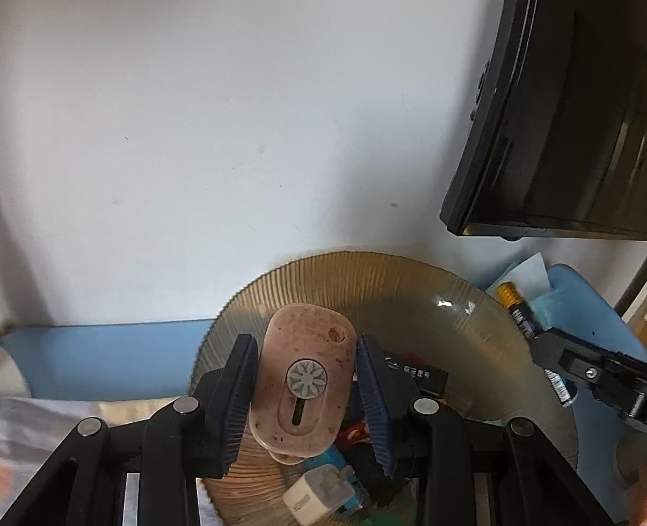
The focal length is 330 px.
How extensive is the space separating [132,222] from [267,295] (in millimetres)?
108

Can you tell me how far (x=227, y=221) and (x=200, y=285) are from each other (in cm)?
6.2

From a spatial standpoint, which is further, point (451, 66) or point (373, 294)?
point (373, 294)

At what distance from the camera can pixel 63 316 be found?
21.5cm

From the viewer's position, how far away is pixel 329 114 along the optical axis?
0.653 feet

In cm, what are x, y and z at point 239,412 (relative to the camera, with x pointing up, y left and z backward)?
(-4.6, 2.5, -9.0)

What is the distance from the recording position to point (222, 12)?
0.453ft

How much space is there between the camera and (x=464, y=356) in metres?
0.279

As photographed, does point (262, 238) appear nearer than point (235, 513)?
No

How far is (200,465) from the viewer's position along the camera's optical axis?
0.066 metres

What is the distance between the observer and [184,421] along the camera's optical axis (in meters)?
0.074

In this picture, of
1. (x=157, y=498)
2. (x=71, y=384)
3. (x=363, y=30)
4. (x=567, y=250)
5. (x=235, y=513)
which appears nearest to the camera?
(x=157, y=498)

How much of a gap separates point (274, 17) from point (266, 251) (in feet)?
0.546

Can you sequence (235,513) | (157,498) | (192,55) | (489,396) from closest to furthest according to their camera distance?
(157,498) → (235,513) → (192,55) → (489,396)

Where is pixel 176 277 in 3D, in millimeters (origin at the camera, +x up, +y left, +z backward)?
(-11, 113, -235)

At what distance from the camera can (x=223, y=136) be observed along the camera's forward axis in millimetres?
186

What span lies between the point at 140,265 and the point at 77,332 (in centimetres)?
10.4

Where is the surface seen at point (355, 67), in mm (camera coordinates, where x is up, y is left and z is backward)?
(125, -22, -183)

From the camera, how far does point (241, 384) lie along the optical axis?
9.6cm

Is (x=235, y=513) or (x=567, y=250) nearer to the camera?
(x=235, y=513)

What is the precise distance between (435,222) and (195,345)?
240 millimetres

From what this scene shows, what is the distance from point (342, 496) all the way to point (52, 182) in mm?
259

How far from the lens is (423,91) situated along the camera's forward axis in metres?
0.207
